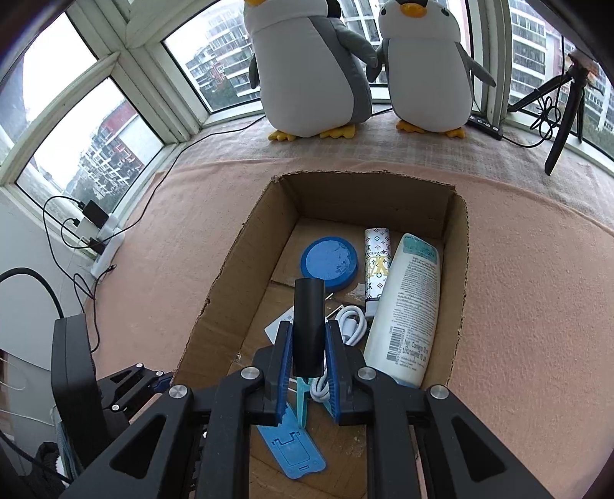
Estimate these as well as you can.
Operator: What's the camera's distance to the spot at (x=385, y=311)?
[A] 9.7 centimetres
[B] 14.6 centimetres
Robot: B
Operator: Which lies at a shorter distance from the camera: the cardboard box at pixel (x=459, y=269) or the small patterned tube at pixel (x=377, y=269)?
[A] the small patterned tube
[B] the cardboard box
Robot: B
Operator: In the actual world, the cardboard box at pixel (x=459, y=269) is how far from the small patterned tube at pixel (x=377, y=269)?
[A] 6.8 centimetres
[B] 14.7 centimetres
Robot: A
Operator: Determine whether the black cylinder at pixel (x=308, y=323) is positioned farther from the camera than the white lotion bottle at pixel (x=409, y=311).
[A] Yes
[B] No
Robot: B
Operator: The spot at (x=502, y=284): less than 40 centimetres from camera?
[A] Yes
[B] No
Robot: A
